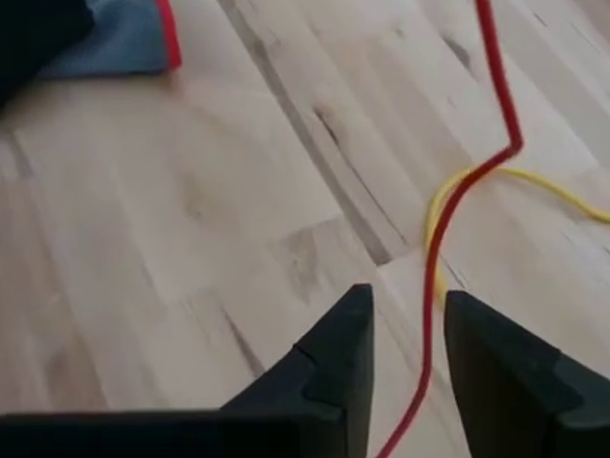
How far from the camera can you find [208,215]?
0.22 metres

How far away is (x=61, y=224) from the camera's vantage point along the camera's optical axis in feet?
0.68

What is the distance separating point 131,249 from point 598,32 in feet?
1.24

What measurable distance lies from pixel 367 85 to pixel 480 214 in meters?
0.10

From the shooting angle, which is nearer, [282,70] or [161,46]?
[161,46]

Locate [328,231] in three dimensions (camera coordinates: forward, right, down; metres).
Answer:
(0.227, 0.012, 0.001)

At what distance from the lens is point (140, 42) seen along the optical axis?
239 millimetres

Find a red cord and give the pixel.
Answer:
[470, 181]

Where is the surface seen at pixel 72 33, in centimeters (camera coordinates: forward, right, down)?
(23.3, -10.5, -9.0)

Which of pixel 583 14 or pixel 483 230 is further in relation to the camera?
pixel 583 14

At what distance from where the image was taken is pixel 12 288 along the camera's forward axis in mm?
192

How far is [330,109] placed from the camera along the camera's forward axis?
262mm

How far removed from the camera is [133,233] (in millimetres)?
210

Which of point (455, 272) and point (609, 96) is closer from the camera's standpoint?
point (455, 272)

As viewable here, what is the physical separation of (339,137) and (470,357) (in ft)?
0.61

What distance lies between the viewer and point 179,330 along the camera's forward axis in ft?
0.64

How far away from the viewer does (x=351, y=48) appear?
288 millimetres

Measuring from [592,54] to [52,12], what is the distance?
13.76 inches
